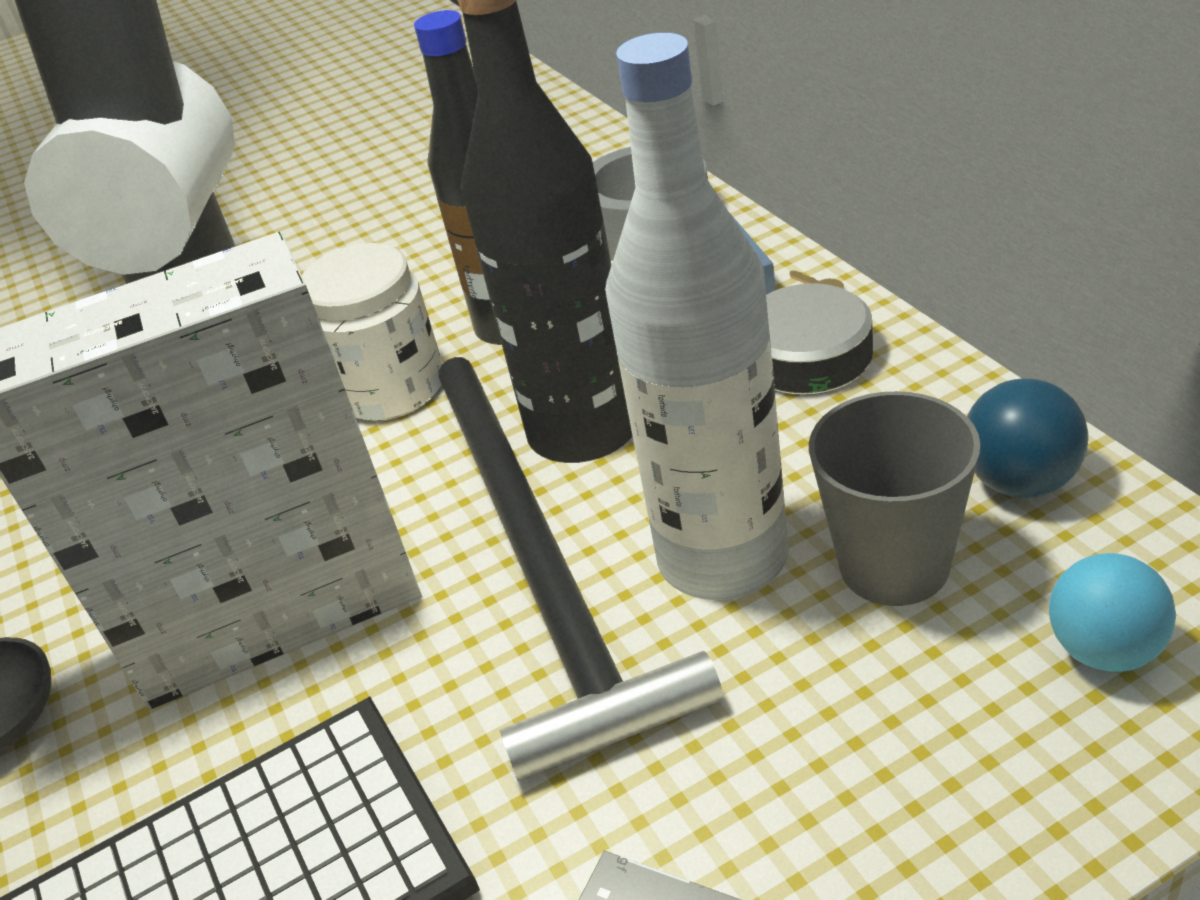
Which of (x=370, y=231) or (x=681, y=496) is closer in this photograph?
(x=681, y=496)

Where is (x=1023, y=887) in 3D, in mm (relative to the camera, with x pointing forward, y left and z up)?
(532, -182, -188)

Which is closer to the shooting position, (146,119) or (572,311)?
(572,311)

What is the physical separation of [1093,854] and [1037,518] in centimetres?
20.8

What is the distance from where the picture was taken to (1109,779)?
563mm

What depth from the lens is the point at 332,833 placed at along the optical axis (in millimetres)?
592

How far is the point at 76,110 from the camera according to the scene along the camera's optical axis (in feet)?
2.65

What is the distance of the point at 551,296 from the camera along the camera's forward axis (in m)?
0.71

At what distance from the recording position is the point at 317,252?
41.44 inches

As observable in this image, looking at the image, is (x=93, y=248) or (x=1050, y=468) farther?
(x=93, y=248)

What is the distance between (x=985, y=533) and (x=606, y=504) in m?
0.22

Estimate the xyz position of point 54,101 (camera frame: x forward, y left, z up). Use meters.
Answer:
(0.813, 0.358, 0.229)

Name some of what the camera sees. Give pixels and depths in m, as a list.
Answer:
- cup [894, 463]: 0.676 m
- hammer [566, 614]: 0.659 m

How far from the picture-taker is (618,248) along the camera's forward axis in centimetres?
58.0

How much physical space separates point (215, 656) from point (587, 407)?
0.26 m

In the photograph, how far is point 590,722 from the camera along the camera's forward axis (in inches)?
23.80

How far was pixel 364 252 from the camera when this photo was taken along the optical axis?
32.91 inches

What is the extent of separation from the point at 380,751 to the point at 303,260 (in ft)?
1.79
